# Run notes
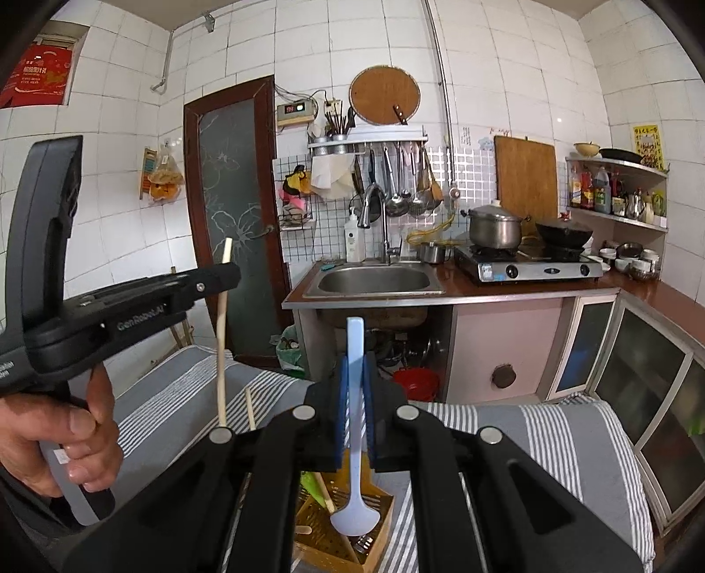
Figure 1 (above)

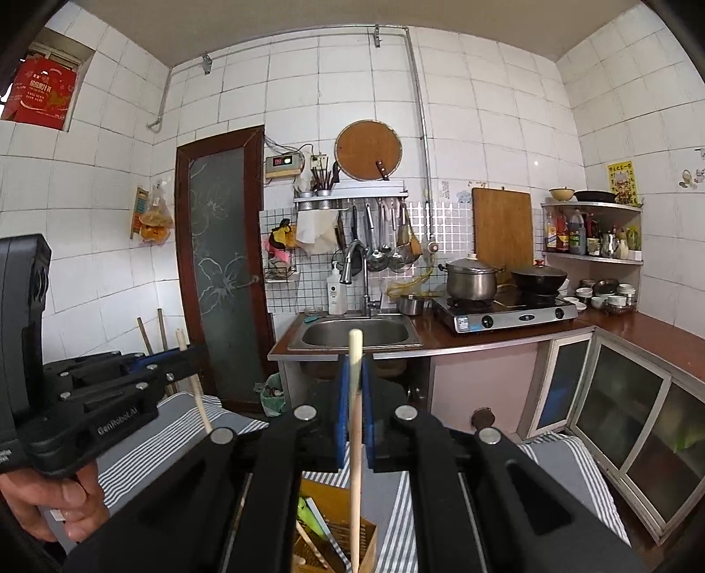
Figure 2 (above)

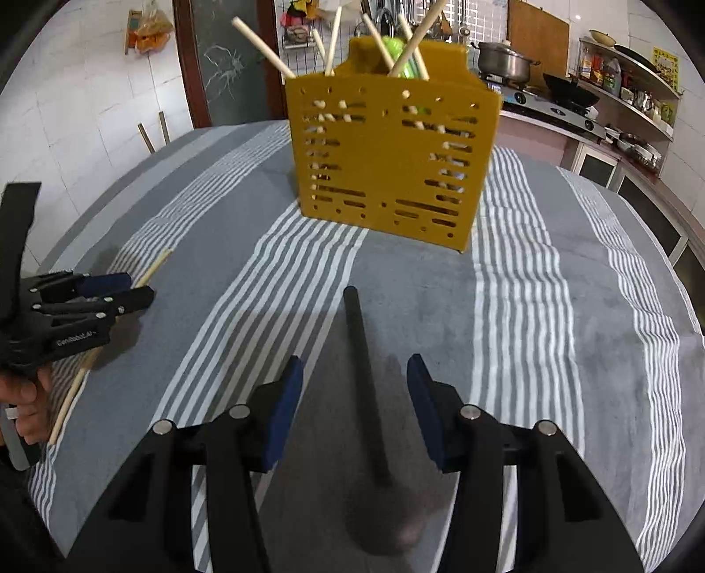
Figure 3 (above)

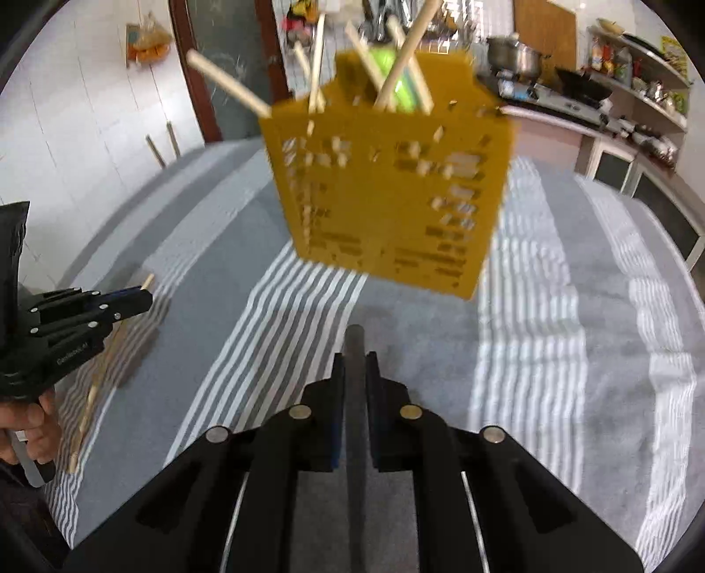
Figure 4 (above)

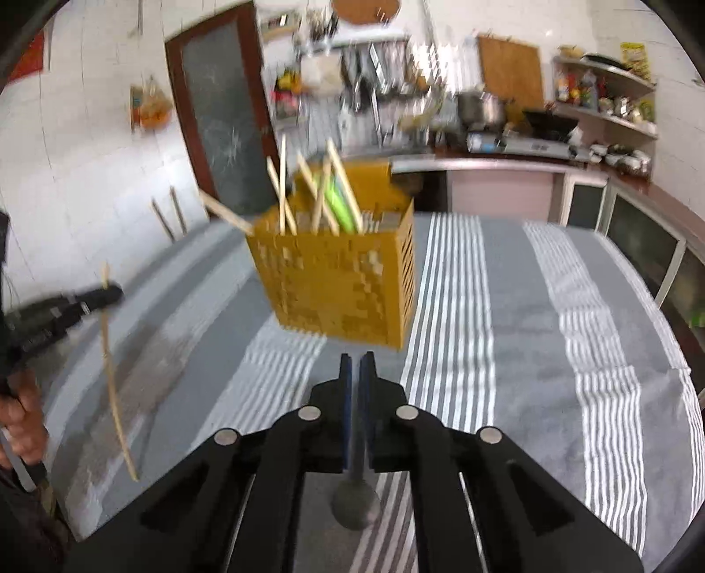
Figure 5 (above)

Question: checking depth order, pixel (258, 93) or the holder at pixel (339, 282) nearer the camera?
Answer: The holder at pixel (339, 282).

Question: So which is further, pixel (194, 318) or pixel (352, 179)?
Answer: Pixel (194, 318).

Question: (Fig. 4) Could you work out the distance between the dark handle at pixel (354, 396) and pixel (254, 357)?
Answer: 0.094 metres.

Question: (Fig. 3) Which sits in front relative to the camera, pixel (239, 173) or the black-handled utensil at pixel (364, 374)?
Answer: The black-handled utensil at pixel (364, 374).

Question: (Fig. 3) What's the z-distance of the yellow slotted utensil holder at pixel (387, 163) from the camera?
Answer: 0.179 metres.

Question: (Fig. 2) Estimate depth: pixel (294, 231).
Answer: 1.310 metres.

